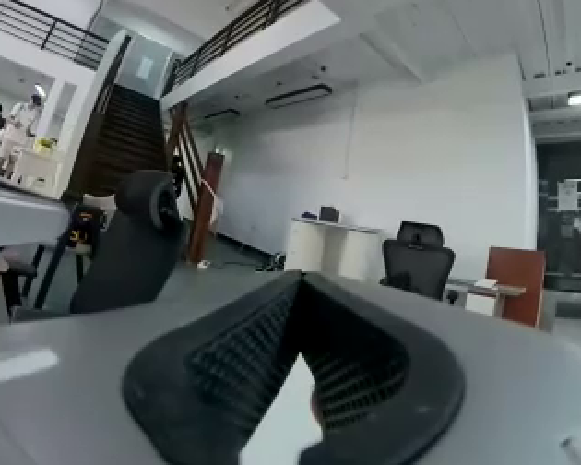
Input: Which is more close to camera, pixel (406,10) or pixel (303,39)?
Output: pixel (406,10)
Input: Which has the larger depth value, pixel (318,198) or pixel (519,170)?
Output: pixel (318,198)
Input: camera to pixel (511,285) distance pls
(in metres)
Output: about 1.91 m
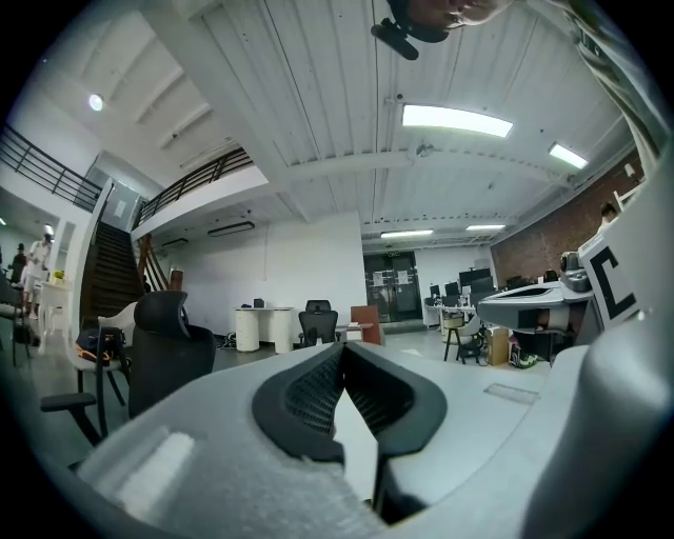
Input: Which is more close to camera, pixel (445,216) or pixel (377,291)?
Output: pixel (445,216)
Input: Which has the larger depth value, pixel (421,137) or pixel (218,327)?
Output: pixel (218,327)
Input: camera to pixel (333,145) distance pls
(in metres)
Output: about 1.66 m
